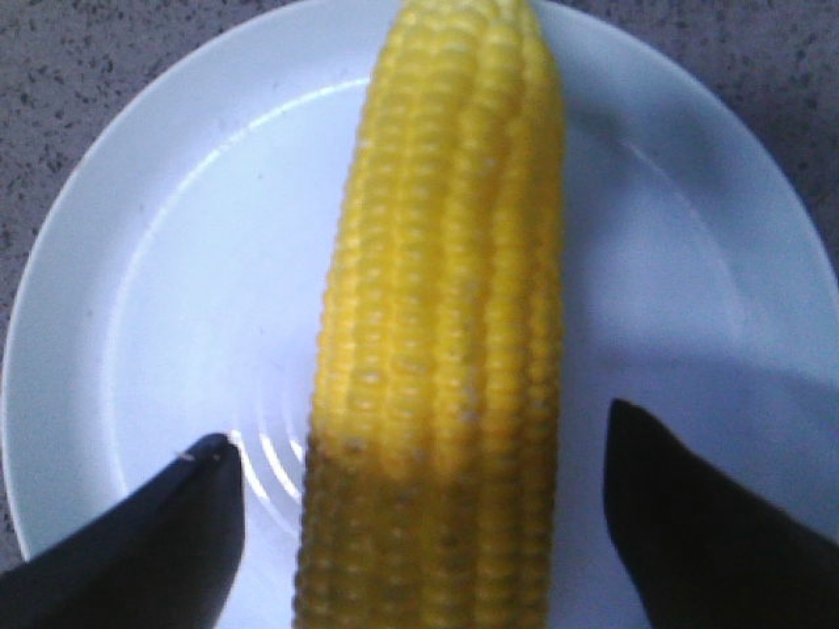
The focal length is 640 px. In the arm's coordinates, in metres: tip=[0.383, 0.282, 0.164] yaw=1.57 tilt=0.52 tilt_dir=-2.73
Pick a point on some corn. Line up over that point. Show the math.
Corn: at (439, 329)
Where the gripper would land: (431, 476)
Offset right in the picture ≈ 0.004 m
Offset up in the picture ≈ 0.025 m
Picture right, in the arm's axes = (cos(yaw), sin(yaw)) = (cos(1.57), sin(1.57)) = (0.001, 1.000)
Picture up, in the arm's axes = (-sin(yaw), cos(yaw)) = (-1.000, 0.001)
Move = offset right × picture right + offset up × picture up = 0.004 × (0.001, 1.000) + 0.025 × (-1.000, 0.001) = (-0.025, 0.004) m
Target = tip + move = (0.383, 0.282) + (-0.025, 0.004) = (0.358, 0.286) m
Length of the move = √((-0.025)² + 0.004²) = 0.025 m
Lined up to begin with (within 0.02 m)? 0.025 ≥ 0.02, so no
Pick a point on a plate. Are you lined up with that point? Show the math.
Plate: at (159, 302)
Where the gripper would land: (431, 476)
Offset right in the picture ≈ -0.078 m
Offset up in the picture ≈ 0.038 m
Picture right, in the arm's axes = (cos(yaw), sin(yaw)) = (cos(1.57), sin(1.57)) = (0.001, 1.000)
Picture up, in the arm's axes = (-sin(yaw), cos(yaw)) = (-1.000, 0.001)
Move = offset right × picture right + offset up × picture up = -0.078 × (0.001, 1.000) + 0.038 × (-1.000, 0.001) = (-0.038, -0.078) m
Target = tip + move = (0.383, 0.282) + (-0.038, -0.078) = (0.345, 0.204) m
Length of the move = √((-0.038)² + (-0.078)²) = 0.087 m
Lined up (within 0.02 m)? 0.087 ≥ 0.02, so no
